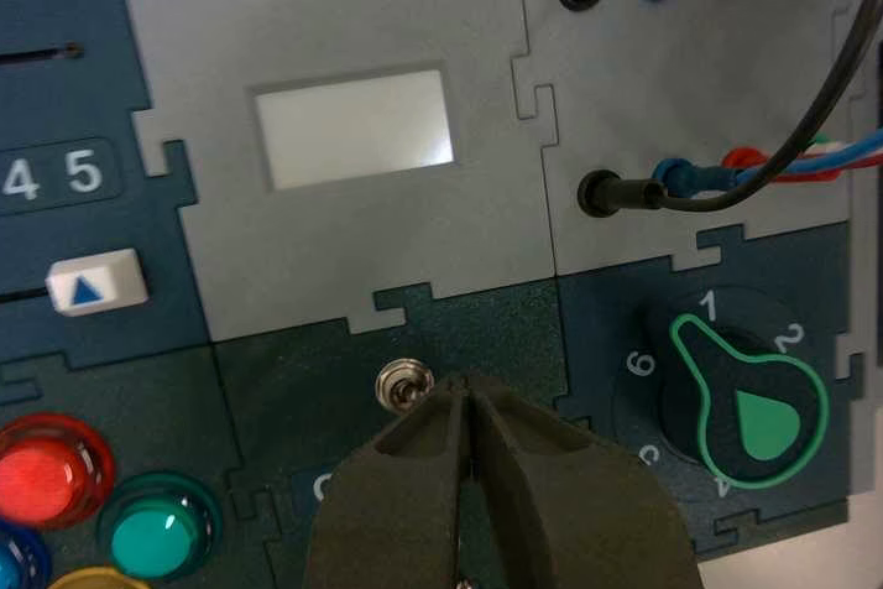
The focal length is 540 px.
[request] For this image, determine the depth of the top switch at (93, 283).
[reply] 12cm
